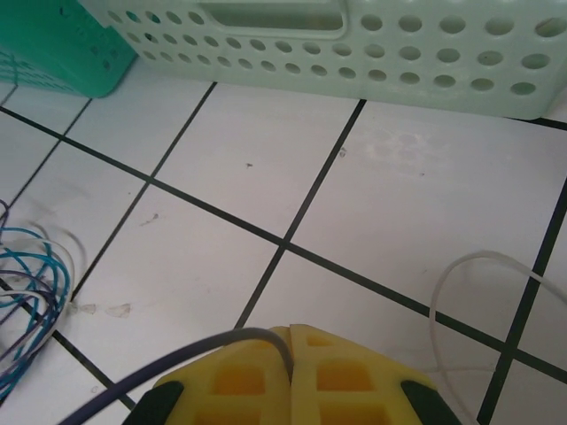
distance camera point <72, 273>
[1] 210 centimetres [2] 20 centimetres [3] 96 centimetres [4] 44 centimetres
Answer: [2]
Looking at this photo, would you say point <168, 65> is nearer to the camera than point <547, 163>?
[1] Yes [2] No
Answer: [2]
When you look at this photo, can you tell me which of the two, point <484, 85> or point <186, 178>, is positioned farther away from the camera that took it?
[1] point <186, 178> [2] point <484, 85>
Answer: [1]
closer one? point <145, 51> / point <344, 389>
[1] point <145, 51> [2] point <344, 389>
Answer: [2]
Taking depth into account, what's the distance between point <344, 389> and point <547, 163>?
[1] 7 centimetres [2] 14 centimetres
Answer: [2]
